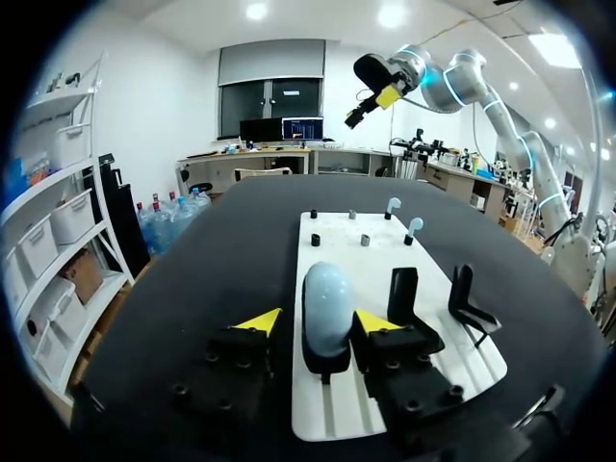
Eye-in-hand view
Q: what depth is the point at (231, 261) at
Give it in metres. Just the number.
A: 0.215
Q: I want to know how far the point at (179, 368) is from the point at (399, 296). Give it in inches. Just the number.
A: 6.6
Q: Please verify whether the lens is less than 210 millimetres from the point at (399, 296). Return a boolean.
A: true
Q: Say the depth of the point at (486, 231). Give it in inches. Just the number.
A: 12.3
